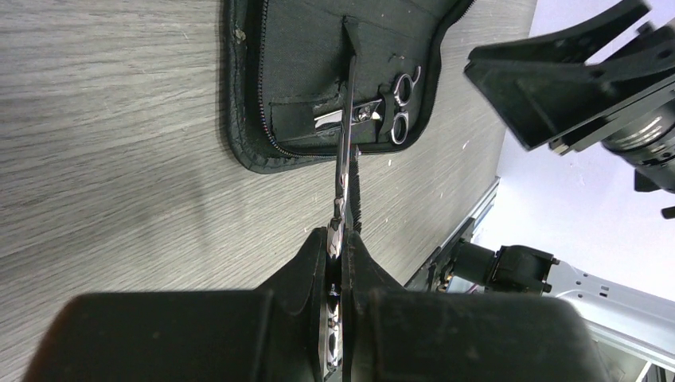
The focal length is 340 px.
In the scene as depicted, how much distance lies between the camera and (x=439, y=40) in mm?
299

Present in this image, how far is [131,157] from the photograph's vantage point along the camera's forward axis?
0.421ft

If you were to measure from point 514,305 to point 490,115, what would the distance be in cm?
60.4

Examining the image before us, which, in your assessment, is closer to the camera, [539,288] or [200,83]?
[200,83]

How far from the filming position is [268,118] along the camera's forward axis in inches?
6.76

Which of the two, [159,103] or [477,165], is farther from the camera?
[477,165]

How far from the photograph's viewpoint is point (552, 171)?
0.73 m

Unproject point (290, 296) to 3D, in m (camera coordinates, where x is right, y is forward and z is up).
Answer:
(-0.010, 0.074, -0.023)

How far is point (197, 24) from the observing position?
0.13 metres

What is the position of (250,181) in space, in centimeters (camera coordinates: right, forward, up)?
(-4.6, 18.0, 0.6)

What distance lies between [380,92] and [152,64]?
0.532 feet

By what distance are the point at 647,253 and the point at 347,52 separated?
0.79 metres

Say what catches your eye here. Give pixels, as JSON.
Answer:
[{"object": "narrow black comb", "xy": [357, 200]}]

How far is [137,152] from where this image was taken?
130mm

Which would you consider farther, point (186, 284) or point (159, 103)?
point (186, 284)

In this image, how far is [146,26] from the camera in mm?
120

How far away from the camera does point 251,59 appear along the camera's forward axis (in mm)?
149

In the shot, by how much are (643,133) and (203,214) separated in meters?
0.31
